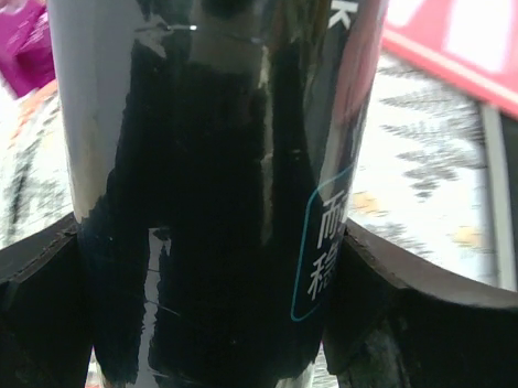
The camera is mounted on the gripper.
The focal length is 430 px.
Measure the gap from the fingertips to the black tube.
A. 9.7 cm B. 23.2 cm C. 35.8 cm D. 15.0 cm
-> A.
